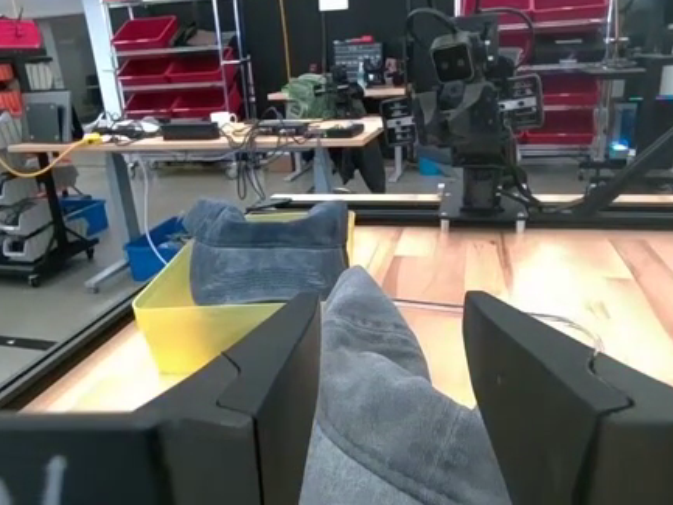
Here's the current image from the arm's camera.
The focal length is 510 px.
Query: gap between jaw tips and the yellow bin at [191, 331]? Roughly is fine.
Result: Something like 34 cm.
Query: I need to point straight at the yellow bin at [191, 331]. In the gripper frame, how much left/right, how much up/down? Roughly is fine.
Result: The gripper should go 14 cm left and 16 cm down.
